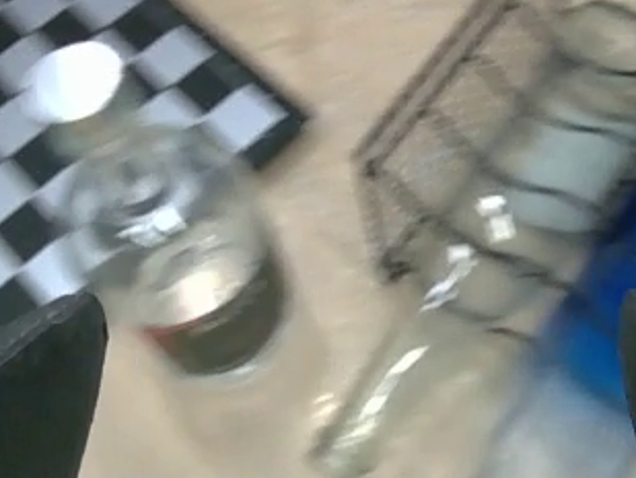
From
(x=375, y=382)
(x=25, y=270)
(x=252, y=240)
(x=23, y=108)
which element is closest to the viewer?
(x=252, y=240)

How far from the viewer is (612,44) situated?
49.8 cm

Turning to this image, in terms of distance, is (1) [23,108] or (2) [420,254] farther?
(1) [23,108]

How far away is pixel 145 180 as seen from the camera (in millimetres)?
364

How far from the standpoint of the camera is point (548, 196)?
1.666ft

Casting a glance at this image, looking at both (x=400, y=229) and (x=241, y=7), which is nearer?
(x=400, y=229)

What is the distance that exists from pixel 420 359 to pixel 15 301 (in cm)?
23.7

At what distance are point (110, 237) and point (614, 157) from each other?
27.6 cm

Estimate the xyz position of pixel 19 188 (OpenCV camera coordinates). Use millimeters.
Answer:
(-184, -32, 564)

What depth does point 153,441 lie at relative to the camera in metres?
0.507

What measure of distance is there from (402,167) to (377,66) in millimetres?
80

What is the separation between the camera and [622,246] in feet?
1.496

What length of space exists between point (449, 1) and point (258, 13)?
13.5cm

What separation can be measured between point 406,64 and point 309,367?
216 mm

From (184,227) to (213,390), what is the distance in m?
0.159

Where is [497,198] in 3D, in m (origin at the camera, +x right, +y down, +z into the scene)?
(0.108, -0.024, 0.532)

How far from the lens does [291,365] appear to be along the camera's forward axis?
516 millimetres

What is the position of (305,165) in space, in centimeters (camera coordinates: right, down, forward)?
(-0.7, -4.7, 57.0)

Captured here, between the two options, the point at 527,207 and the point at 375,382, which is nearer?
the point at 375,382

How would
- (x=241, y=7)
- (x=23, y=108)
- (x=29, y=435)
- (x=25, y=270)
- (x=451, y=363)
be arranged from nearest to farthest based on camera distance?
(x=29, y=435), (x=451, y=363), (x=25, y=270), (x=23, y=108), (x=241, y=7)

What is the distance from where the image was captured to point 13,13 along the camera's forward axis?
2.064 ft

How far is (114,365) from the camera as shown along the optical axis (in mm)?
529

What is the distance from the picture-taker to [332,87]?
1.948 feet
